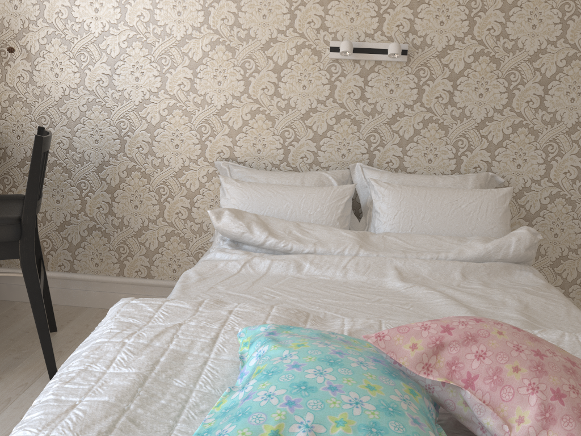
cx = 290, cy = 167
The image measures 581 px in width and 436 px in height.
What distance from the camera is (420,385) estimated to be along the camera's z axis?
2.45 ft

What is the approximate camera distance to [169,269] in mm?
2315

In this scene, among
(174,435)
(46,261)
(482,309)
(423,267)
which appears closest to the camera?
(174,435)

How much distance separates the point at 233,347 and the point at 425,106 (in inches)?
58.5

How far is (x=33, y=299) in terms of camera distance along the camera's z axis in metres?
1.69

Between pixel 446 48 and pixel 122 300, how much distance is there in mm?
1619

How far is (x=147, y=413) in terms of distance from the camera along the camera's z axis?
2.59ft

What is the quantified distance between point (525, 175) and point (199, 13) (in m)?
1.56

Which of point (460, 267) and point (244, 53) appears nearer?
point (460, 267)

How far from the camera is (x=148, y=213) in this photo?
7.51 ft

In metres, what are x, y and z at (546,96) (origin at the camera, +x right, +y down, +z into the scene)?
(1.07, -0.30, 2.08)

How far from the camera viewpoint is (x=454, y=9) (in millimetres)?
2069

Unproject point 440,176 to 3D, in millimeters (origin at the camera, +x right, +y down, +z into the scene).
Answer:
(614, 38, 2049)

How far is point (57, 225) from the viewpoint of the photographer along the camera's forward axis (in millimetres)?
2333

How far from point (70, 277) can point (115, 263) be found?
0.22 meters

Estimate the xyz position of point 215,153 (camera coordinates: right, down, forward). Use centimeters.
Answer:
(-33, -6, 223)

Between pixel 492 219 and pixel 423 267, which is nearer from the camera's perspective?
pixel 423 267

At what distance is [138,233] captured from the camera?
2.30 meters

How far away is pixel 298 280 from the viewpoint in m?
1.49

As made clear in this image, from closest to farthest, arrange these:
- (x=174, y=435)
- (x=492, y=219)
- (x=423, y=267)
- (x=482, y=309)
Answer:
(x=174, y=435) < (x=482, y=309) < (x=423, y=267) < (x=492, y=219)

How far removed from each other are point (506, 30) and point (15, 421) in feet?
7.39

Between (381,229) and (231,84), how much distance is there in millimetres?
901
